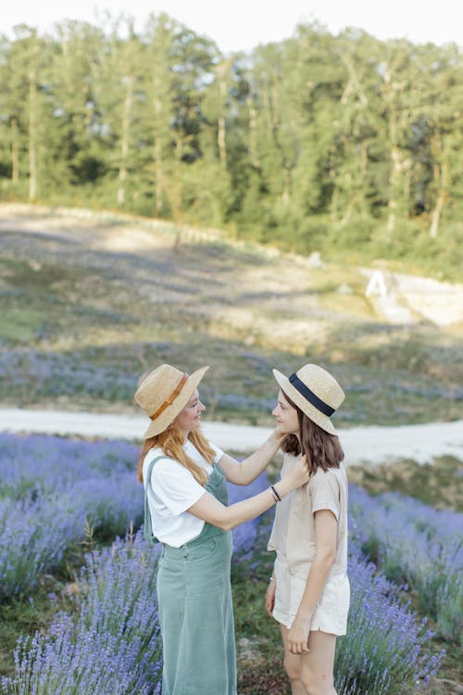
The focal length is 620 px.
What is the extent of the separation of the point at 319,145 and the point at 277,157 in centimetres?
427

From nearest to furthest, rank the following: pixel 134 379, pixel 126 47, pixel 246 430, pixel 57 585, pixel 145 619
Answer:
pixel 145 619 → pixel 57 585 → pixel 246 430 → pixel 134 379 → pixel 126 47

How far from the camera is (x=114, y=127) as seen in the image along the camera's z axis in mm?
56094

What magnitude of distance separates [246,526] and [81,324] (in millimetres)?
20405

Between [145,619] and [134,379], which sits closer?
[145,619]

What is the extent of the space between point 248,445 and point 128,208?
44.1 m

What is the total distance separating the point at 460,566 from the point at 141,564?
2618mm

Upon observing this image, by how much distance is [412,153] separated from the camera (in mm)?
58062

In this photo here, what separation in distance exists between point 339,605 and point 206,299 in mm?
28850

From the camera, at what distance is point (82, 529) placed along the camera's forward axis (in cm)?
476

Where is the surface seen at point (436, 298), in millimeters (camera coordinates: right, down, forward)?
(12428, -2946, 37344)

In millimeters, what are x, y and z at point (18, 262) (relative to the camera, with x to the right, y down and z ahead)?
(-10754, -4288, 31188)

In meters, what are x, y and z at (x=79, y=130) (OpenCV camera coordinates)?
(-14.36, -20.47, 58.09)

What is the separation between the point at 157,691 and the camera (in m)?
2.92

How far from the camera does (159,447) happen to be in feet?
8.62

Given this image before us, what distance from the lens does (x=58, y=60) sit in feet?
195

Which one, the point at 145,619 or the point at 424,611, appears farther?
the point at 424,611

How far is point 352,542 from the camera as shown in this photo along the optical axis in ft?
15.8

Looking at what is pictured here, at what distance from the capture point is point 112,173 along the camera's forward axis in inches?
2309

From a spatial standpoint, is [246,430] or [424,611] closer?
[424,611]

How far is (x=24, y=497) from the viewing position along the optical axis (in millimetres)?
5754

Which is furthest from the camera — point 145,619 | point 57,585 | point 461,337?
point 461,337

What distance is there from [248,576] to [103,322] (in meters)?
21.3
